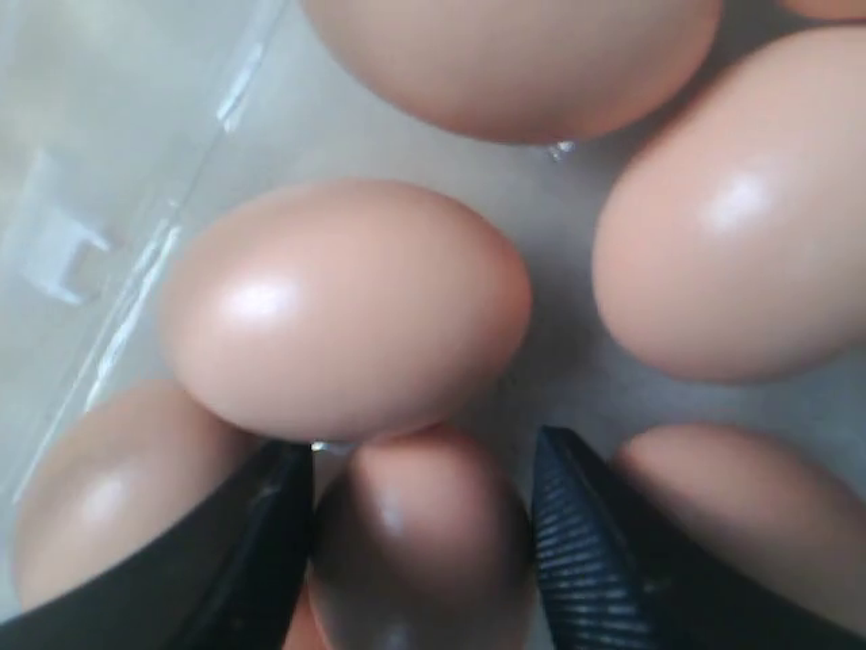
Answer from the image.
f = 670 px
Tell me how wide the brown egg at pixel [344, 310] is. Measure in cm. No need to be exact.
~4 centimetres
